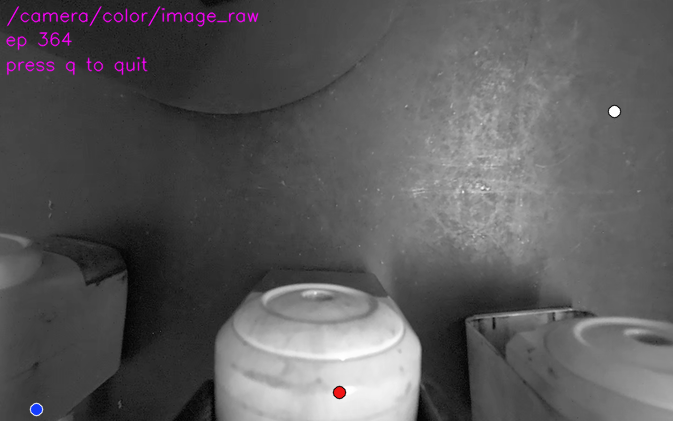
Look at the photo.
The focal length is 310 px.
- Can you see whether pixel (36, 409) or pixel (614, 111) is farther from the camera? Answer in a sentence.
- Pixel (614, 111) sits farther back.
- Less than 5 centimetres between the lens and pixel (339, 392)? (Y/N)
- N
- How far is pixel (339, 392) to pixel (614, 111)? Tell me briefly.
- About 17.2 centimetres apart.
